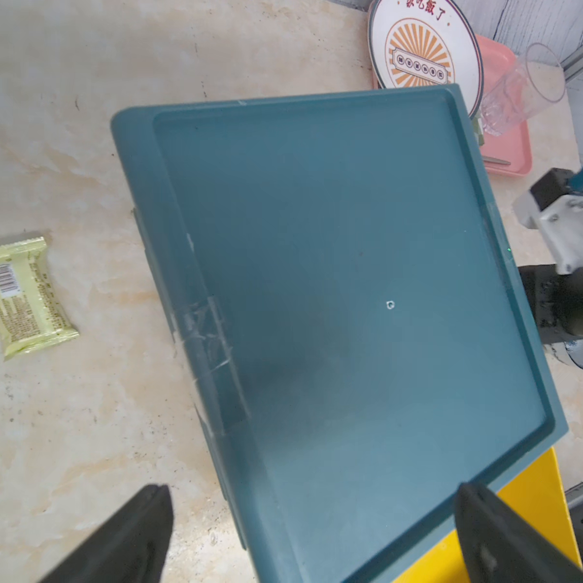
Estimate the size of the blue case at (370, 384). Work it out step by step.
Actual size ≈ 19.8 cm
Edges: (279, 98), (424, 553)
Size in pixels = √((424 - 279)² + (553 - 98)²) = 478 px
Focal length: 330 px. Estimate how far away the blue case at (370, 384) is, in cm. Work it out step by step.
Depth = focal length · actual size / size in pixels = 330 · 19.8 / 478 = 13.7 cm
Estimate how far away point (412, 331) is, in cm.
16.0
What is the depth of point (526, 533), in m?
0.071
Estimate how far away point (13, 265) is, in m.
0.268
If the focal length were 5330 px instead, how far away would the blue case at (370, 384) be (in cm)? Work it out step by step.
Depth = focal length · actual size / size in pixels = 5330 · 19.8 / 478 = 220.8 cm
